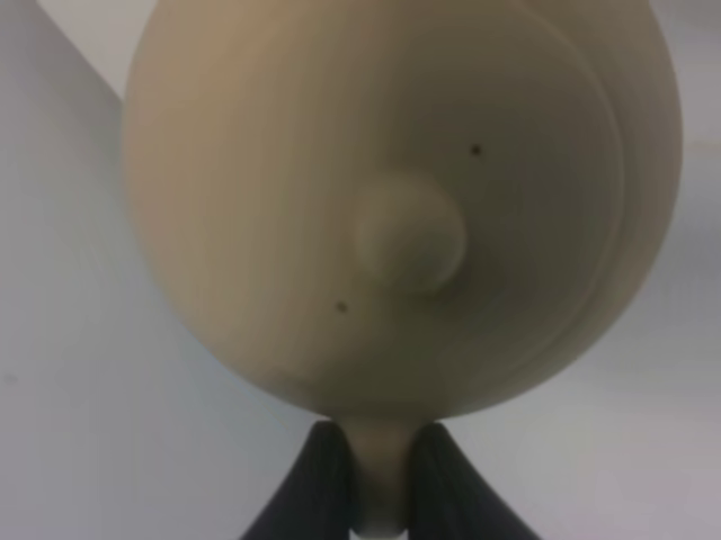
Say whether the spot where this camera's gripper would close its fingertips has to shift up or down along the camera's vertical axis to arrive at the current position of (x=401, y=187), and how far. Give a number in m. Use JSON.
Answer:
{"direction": "up", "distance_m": 0.041}

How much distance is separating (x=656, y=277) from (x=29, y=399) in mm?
268

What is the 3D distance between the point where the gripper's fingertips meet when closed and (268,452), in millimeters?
217

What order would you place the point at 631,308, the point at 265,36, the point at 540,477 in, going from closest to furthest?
1. the point at 265,36
2. the point at 631,308
3. the point at 540,477

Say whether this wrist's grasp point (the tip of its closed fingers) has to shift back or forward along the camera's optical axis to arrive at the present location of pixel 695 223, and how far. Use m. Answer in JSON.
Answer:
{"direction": "forward", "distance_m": 0.067}

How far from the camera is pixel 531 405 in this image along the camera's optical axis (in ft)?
0.89

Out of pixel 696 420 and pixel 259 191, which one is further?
pixel 696 420

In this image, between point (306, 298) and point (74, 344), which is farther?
point (74, 344)

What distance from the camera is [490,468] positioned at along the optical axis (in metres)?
0.31

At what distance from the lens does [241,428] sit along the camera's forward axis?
32.6 cm

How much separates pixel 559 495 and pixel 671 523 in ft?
0.15

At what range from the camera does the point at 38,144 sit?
0.32 meters

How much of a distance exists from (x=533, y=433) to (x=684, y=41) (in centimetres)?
16.5

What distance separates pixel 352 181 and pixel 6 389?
28.4 centimetres

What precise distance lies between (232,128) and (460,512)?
2.25 inches

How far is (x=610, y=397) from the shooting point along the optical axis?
0.802 ft

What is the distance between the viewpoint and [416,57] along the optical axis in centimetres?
8.2

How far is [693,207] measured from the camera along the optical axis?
0.619 feet

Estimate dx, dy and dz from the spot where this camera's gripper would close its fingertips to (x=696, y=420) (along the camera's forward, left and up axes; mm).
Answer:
(105, -106, -18)

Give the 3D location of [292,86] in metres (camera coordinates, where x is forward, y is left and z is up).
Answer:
(0.084, 0.009, 0.023)

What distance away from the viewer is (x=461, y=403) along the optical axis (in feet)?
0.34

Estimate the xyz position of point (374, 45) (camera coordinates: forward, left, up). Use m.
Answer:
(0.082, -0.001, 0.027)

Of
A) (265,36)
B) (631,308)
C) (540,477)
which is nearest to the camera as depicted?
(265,36)

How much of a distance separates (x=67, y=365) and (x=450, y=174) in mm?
280

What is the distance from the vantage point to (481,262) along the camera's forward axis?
0.09 m

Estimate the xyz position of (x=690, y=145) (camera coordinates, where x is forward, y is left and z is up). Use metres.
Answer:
(0.180, -0.084, 0.034)

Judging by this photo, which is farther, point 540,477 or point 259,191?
point 540,477
